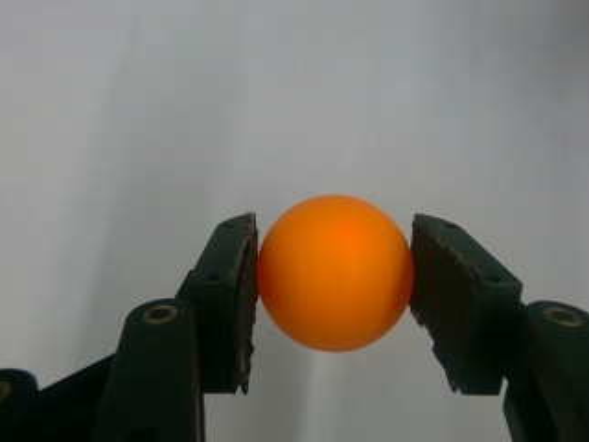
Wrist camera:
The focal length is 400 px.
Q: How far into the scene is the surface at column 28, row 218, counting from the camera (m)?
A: 0.196
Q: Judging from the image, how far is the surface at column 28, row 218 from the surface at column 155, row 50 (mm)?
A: 108
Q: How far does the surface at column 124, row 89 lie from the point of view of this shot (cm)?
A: 21.2
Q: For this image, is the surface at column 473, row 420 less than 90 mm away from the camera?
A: no
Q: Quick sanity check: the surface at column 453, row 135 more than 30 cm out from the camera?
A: no
